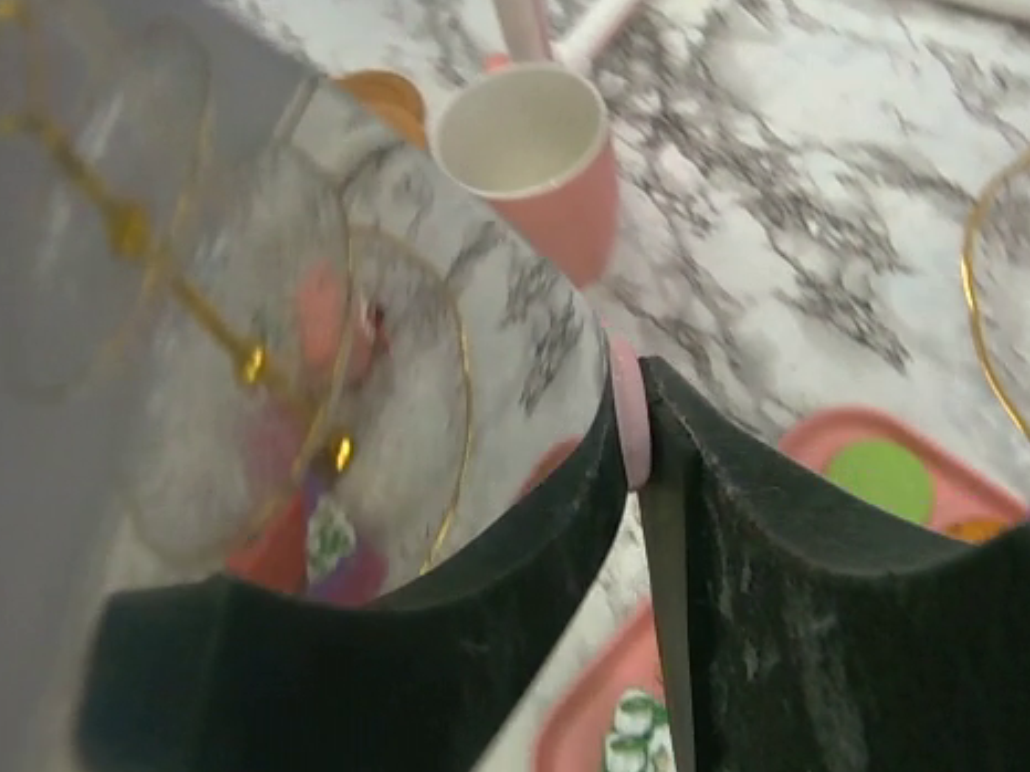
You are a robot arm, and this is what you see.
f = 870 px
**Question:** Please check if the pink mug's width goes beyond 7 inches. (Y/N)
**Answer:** N

